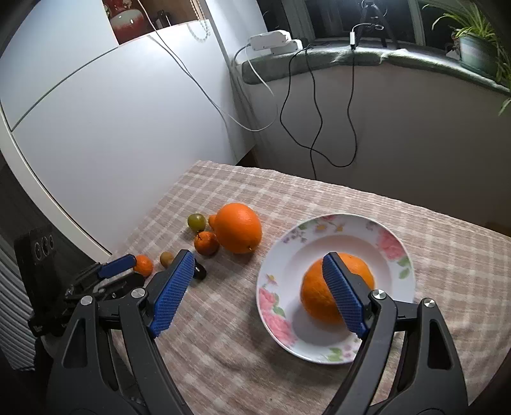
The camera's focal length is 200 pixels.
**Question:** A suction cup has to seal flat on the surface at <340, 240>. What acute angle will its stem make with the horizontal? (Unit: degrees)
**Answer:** 58

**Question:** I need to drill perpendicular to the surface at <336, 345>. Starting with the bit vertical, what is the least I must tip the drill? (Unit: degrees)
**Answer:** 34

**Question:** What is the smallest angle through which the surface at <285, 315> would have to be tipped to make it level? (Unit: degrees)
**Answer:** 34

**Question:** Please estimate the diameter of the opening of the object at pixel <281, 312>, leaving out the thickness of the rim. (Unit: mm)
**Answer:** 166

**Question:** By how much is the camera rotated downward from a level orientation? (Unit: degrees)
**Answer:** 44

